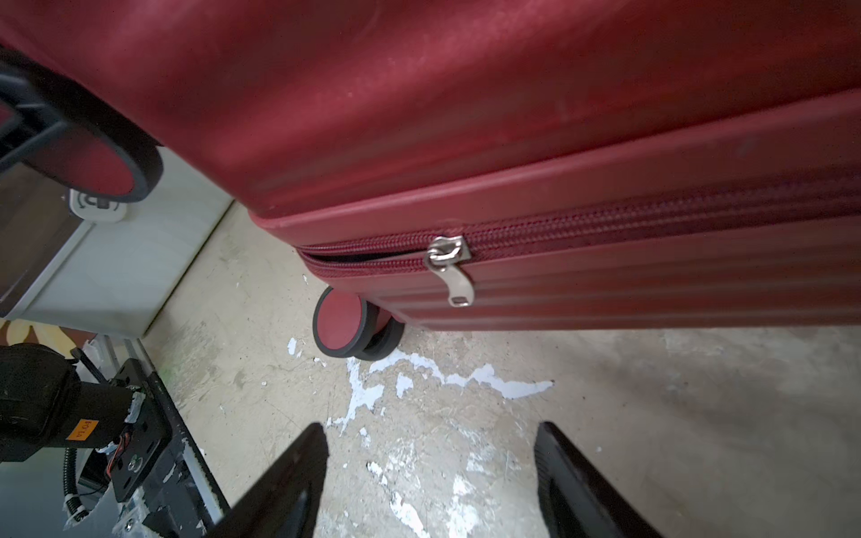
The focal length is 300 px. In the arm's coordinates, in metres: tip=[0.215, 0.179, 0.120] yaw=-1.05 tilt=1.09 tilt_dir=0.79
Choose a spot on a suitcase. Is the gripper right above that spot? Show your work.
Suitcase: at (503, 163)
Spot straight below the gripper: (514, 456)
Offset right in the image ≈ 0.041 m, ignoring height (the point only appears left of the landing spot because of the viewpoint)
Offset up in the image ≈ 0.055 m
Image right, in the arm's axes = (cos(yaw), sin(yaw)) = (cos(-1.05), sin(-1.05)) = (0.498, -0.867)
Image up, in the arm's axes = (-sin(yaw), cos(yaw)) = (0.867, 0.498)
Move = offset right × image right + offset up × image up = 0.041 × (0.498, -0.867) + 0.055 × (0.867, 0.498) = (0.068, -0.008) m
New position = tip + move = (0.215, 0.179) + (0.068, -0.008) = (0.283, 0.171) m
Length of the move = √(0.068² + (-0.008)²) = 0.068 m
Lined up (within 0.02 m)? 0.068 ≥ 0.02, so no
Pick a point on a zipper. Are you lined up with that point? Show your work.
Zipper: at (435, 251)
Spot straight below the gripper: (514, 456)
Offset right in the image ≈ 0.010 m, ignoring height (the point only appears left of the landing spot because of the viewpoint)
Offset up in the image ≈ 0.054 m
Image right, in the arm's axes = (cos(yaw), sin(yaw)) = (cos(-1.05), sin(-1.05)) = (0.498, -0.867)
Image up, in the arm's axes = (-sin(yaw), cos(yaw)) = (0.867, 0.498)
Move = offset right × image right + offset up × image up = 0.010 × (0.498, -0.867) + 0.054 × (0.867, 0.498) = (0.052, 0.018) m
New position = tip + move = (0.215, 0.179) + (0.052, 0.018) = (0.267, 0.197) m
Length of the move = √(0.052² + 0.018²) = 0.055 m
Lined up (within 0.02 m)? 0.055 ≥ 0.02, so no
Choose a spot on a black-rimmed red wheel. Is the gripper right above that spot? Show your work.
Black-rimmed red wheel: at (357, 331)
Spot straight below the gripper: (514, 456)
Offset right in the image ≈ -0.080 m
Offset up in the image ≈ 0.064 m
Image right, in the arm's axes = (cos(yaw), sin(yaw)) = (cos(-1.05), sin(-1.05)) = (0.498, -0.867)
Image up, in the arm's axes = (-sin(yaw), cos(yaw)) = (0.867, 0.498)
Move = offset right × image right + offset up × image up = -0.080 × (0.498, -0.867) + 0.064 × (0.867, 0.498) = (0.016, 0.101) m
New position = tip + move = (0.215, 0.179) + (0.016, 0.101) = (0.231, 0.280) m
Length of the move = √(0.016² + 0.101²) = 0.102 m
Lined up (within 0.02 m)? 0.102 ≥ 0.02, so no
